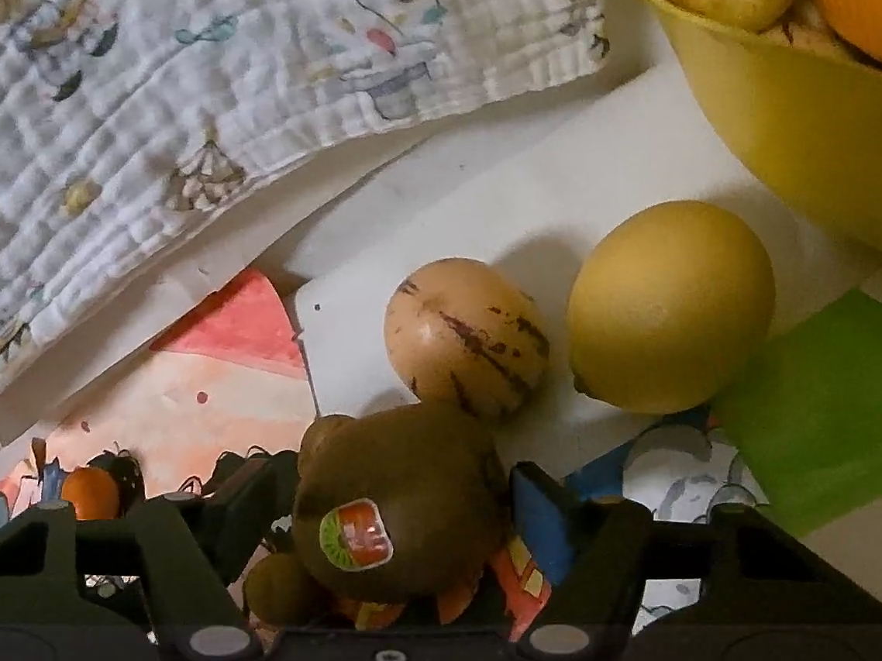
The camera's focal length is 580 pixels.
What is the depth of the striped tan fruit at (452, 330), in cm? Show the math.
Actual span ≈ 5.3 cm
Edges: (397, 286), (533, 395)
Apparent span = √((533 − 397)² + (395 − 286)²) = 174 px
Depth = focal length × actual span / apparent span = 580 × 5.3 / 174 = 17.7 cm
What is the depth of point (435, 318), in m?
0.164
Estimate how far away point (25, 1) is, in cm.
13.8
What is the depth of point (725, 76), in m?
0.122
